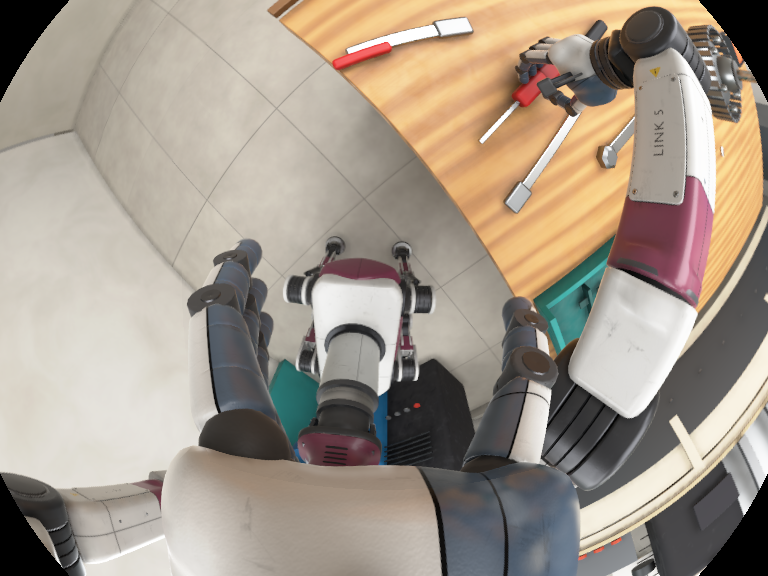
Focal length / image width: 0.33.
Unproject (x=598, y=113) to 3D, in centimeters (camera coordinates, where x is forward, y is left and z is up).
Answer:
(27.7, -39.8, 32.4)

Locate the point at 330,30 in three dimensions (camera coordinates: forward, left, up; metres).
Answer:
(0.245, 0.082, 0.394)

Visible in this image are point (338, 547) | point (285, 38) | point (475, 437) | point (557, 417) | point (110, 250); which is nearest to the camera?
point (338, 547)

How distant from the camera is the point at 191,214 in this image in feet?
3.665

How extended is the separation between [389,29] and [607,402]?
1.633 ft

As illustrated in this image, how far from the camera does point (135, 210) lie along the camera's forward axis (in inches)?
42.11

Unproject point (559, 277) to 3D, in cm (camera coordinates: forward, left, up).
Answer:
(45.2, -36.8, 2.2)

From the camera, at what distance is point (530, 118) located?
30.7 centimetres

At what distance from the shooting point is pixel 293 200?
43.59 inches

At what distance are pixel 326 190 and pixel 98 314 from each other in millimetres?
1364

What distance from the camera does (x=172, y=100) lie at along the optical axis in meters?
0.774

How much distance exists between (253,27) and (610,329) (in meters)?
1.549

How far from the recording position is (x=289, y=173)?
104.2cm

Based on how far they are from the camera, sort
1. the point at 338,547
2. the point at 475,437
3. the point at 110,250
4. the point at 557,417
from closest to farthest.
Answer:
1. the point at 338,547
2. the point at 475,437
3. the point at 557,417
4. the point at 110,250

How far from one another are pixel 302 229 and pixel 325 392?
0.842 metres

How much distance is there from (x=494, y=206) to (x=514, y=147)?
0.108 m

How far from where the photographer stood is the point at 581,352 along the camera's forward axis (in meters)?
0.124

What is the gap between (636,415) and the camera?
0.285ft

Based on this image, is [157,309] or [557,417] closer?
[557,417]

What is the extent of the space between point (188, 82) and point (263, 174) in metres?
0.752

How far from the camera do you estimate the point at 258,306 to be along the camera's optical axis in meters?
0.117

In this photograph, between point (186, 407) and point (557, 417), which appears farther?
point (186, 407)
